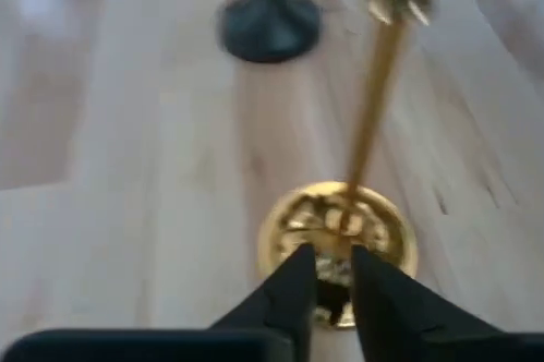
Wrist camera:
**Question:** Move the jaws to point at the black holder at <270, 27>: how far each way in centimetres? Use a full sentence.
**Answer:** Before approaching the black holder at <270, 27>, the arm must first move 2.9 cm to the left and 7.7 cm up.

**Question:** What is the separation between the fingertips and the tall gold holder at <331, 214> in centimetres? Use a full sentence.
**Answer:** The tall gold holder at <331, 214> lies roughly 5.3 cm from the fingertips.

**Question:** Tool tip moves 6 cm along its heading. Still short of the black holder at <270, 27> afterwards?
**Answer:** yes

